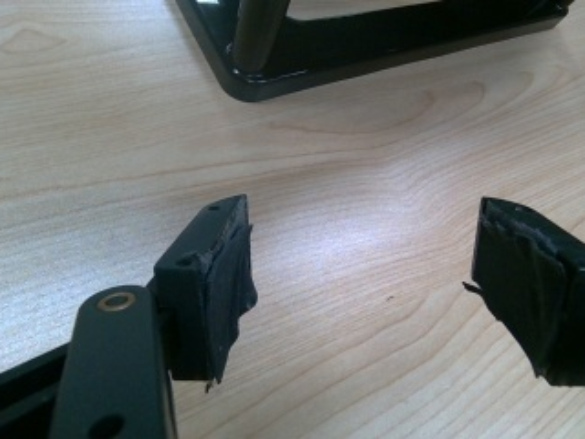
The spot at pixel (x=77, y=149) lies at roughly 15 centimetres from the camera.
In camera coordinates, the spot at pixel (x=260, y=216) has a depth of 16 centimetres.
The z-distance from the camera to the spot at pixel (x=563, y=381) is 7 centimetres.
By my estimate, the spot at pixel (x=395, y=264) is 17 centimetres from the camera.
Of the spot at pixel (x=300, y=374) and the spot at pixel (x=520, y=383), the shallower in depth is the spot at pixel (x=300, y=374).
Relative to the camera, the spot at pixel (x=83, y=171) sits at a depth of 15 centimetres.
Between the spot at pixel (x=563, y=381) and the spot at pixel (x=260, y=216), the distance is 11 centimetres.
